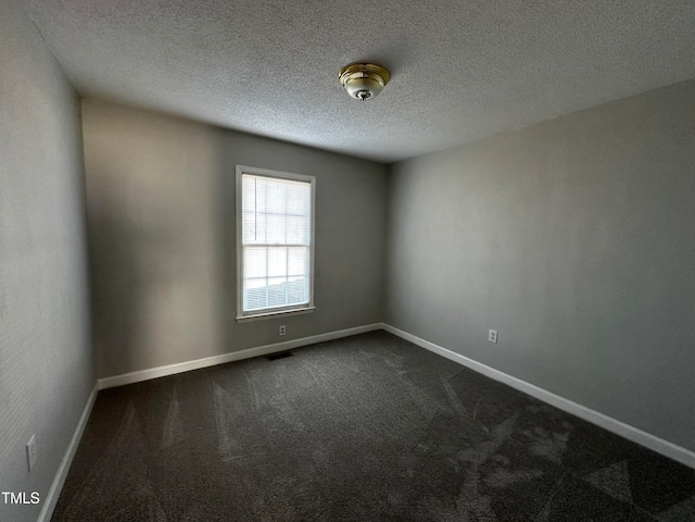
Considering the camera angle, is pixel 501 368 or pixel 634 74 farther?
pixel 501 368

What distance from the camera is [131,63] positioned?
1.82 m

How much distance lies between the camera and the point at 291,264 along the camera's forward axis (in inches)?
138

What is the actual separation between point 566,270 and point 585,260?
0.16m

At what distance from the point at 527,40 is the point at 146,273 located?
328 cm

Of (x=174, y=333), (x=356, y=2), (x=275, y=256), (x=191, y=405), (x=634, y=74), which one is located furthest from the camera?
(x=275, y=256)

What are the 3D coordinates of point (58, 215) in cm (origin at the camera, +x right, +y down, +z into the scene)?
(-174, -27, 173)

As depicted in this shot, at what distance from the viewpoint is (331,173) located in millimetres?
3693

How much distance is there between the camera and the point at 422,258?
3.70 metres

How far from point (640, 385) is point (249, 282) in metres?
3.44

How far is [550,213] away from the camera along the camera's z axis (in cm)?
249

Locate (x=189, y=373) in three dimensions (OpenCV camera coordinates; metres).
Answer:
(-1.57, 1.12, 2.86)

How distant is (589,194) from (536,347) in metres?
1.36

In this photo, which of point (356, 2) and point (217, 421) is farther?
point (217, 421)

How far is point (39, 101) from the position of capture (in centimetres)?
152

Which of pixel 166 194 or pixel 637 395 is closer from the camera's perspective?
pixel 637 395

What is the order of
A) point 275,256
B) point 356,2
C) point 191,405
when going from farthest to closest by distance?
1. point 275,256
2. point 191,405
3. point 356,2

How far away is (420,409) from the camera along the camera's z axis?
2355 mm

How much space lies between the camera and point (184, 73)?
74.9 inches

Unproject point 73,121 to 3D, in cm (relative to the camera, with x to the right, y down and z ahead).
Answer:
(-200, -102, 210)

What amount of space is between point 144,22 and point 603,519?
339 cm

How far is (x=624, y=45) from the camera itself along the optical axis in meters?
1.52

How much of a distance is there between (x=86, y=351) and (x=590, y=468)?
3.60m
